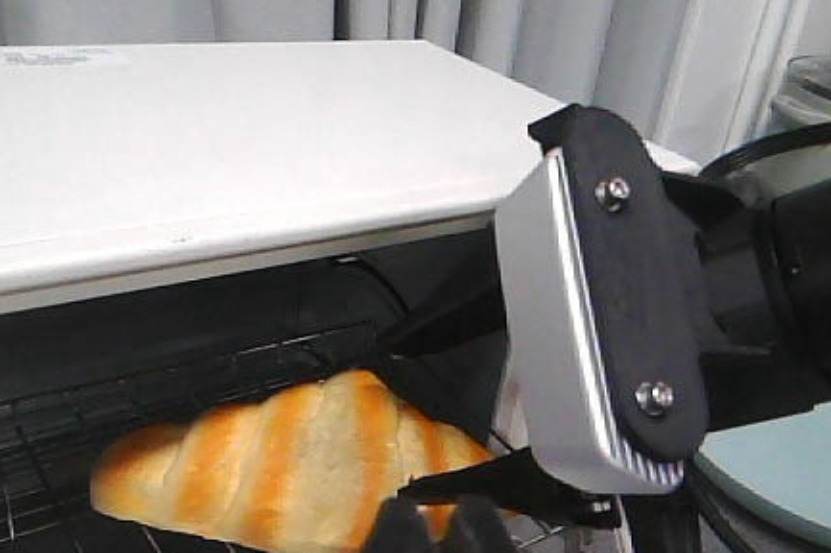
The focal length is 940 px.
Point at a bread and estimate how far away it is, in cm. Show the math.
Pixel: (288, 475)
Opposite edges: (140, 521), (463, 434)
Apparent size = sqrt((463 - 140)^2 + (521 - 434)^2) = 335 px
Actual size ≈ 12.3 cm
Distance = focal length * actual size / apparent size = 940 * 12.3 / 335 = 34.5 cm
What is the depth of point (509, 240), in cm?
20.1
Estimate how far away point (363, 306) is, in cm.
54.2
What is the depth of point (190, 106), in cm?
38.7
